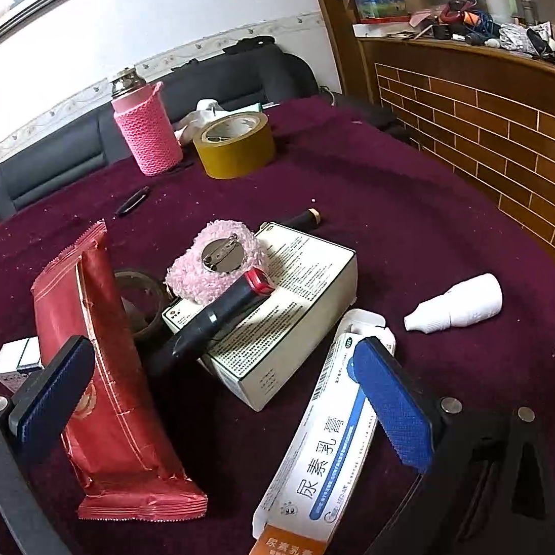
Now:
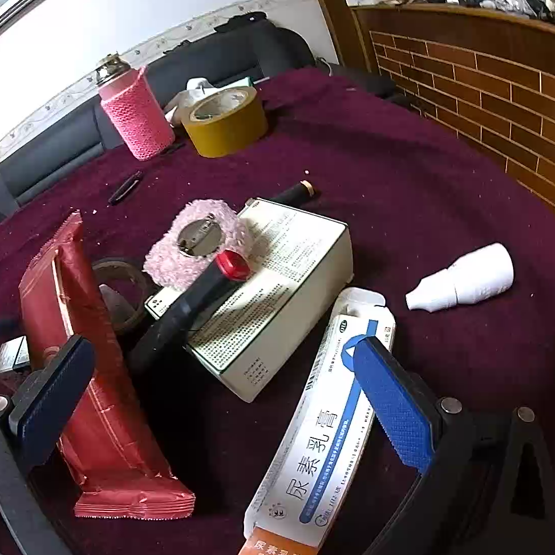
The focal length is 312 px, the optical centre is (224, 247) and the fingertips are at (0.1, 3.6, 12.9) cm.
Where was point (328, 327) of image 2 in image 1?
[334, 344]
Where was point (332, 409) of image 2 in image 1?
[338, 416]
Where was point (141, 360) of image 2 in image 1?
[160, 366]
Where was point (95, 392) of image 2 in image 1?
[115, 395]
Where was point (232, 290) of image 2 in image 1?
[256, 304]
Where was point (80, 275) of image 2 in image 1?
[103, 282]
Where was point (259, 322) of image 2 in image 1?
[275, 336]
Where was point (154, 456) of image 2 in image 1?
[169, 458]
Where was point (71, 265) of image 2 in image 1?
[94, 272]
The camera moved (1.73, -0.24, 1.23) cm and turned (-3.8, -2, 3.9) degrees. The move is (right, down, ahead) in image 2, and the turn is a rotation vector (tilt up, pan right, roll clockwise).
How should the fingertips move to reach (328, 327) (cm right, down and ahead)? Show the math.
In image 1: (334, 344)
Lens distortion: too large to triangulate
Depth: about 15.1 cm
Right of the camera: about 5.4 cm
Down from the camera: about 4.2 cm
From the fingertips = (right, down, depth) - fingertips = (5.4, 4.2, 15.1) - (0.1, 3.6, 12.9) = (5.3, 0.6, 2.2) cm
Between the fingers? no
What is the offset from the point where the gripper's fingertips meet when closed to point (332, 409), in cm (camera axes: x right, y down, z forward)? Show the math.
In image 1: (338, 416)
Lens distortion: too large to triangulate
Depth: about 11.9 cm
Right of the camera: about 4.8 cm
Down from the camera: about 7.2 cm
From the fingertips = (right, down, depth) - fingertips = (4.8, 7.2, 11.9) - (0.1, 3.6, 12.9) = (4.7, 3.6, -1.0) cm
Between the fingers? no
